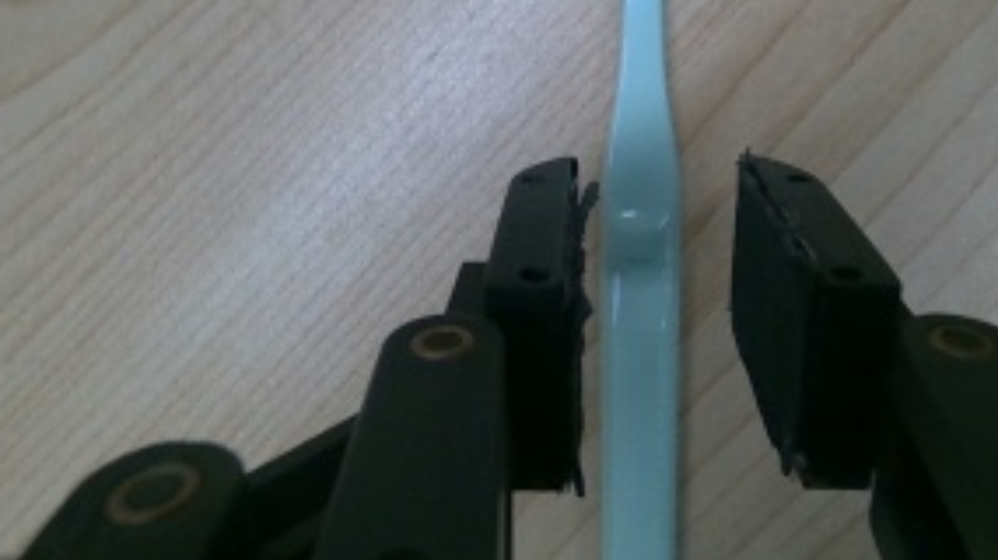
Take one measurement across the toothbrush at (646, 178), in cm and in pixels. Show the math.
True size ~ 1.1 cm
Edge pixels: (603, 178), (677, 178)
Size in pixels = 677 - 603 = 74 px
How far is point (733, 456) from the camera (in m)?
0.131
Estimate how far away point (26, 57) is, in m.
0.128
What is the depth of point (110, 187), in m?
0.131
